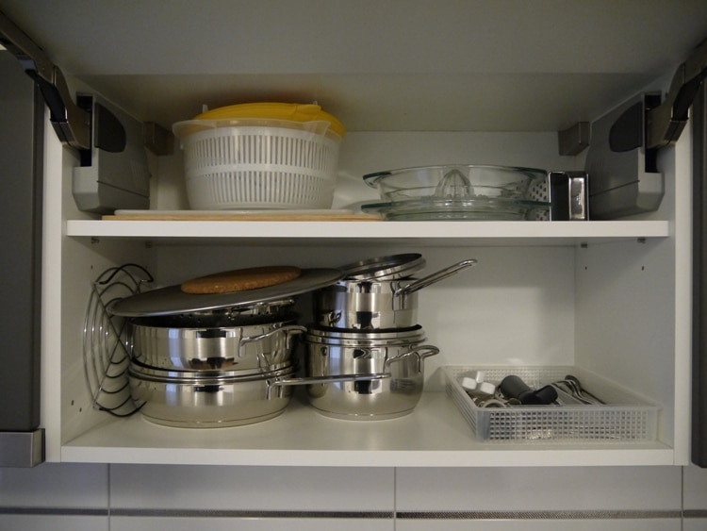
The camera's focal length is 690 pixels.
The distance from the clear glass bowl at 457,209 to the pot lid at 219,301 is 37.3 centimetres.
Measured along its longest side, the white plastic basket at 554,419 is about 30.6 centimetres.
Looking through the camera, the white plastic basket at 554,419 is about 100.1 centimetres away.
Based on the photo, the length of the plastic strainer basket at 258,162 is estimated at 22.6 centimetres.
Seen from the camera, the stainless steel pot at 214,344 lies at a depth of 101.3 centimetres.
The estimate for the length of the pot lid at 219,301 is 34.0 centimetres.
